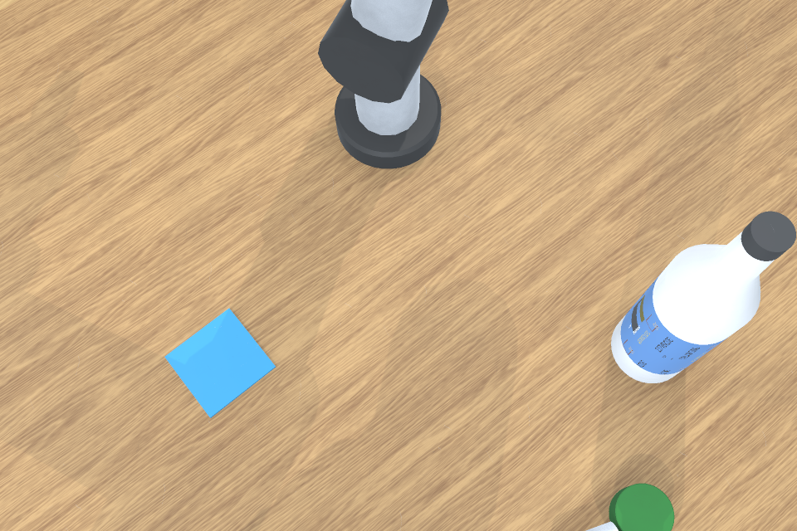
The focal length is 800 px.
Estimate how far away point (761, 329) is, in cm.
82.4
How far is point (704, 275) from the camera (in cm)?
60.7
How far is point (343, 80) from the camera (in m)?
0.772
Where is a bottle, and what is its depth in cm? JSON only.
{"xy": [699, 301], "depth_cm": 61.7}
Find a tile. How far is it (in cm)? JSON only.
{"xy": [220, 362], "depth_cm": 81.6}
